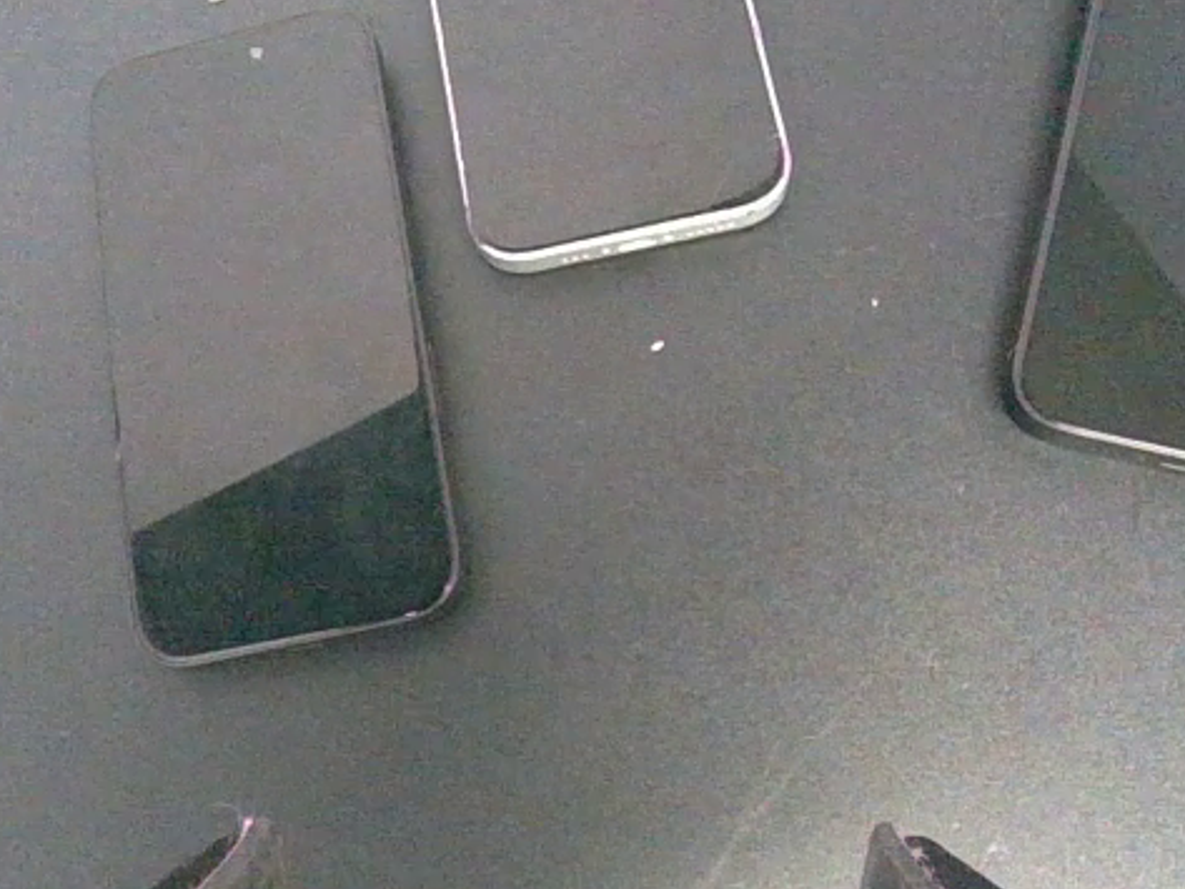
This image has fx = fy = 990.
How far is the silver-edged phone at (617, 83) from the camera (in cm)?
22.5
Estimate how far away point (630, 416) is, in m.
0.208
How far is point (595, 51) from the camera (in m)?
0.224
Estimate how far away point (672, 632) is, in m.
0.196
